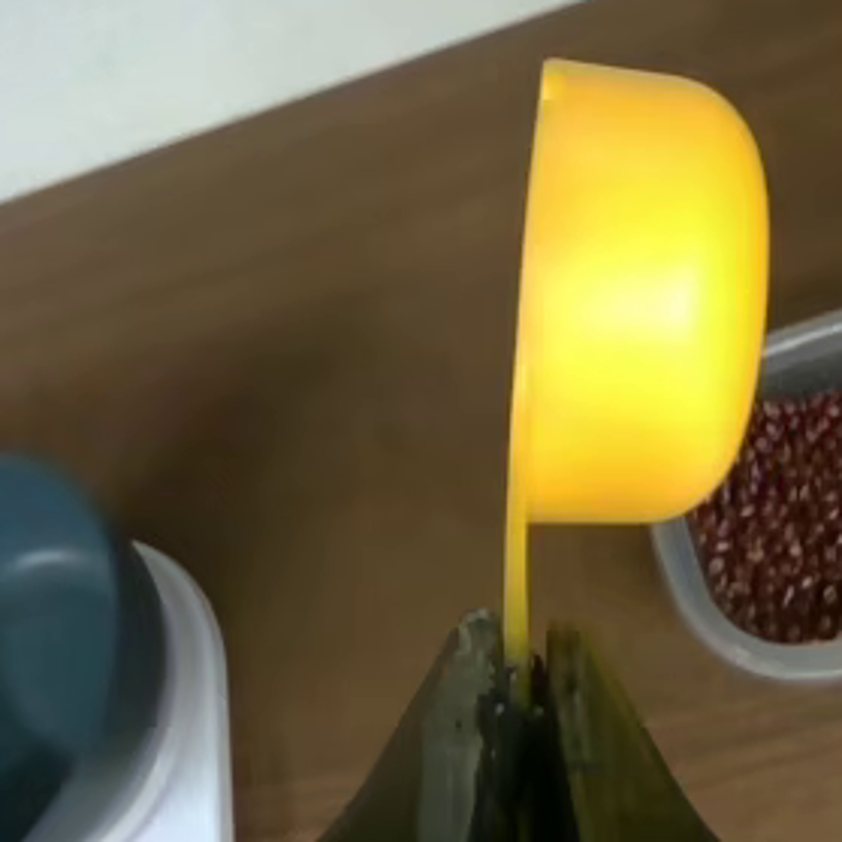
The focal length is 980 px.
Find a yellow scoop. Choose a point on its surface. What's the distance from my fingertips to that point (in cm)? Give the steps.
Where the fingertips would meet: pixel (533, 662), depth ≈ 9.5 cm
Yellow scoop: pixel (647, 227), depth ≈ 9.5 cm
Forward = object depth - fingertip depth = 9.5 - 9.5 = 0.0 cm
Right of the fingertips ≈ 1.1 cm
Down from the fingertips ≈ -4.2 cm
Total distance = sqrt(forward^2 + right^2 + down^2) = sqrt(0.0^2 + 1.1^2 + (-4.2)^2) = 4.3 cm
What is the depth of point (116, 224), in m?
0.592
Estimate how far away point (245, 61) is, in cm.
57.7
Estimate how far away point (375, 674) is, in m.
0.411
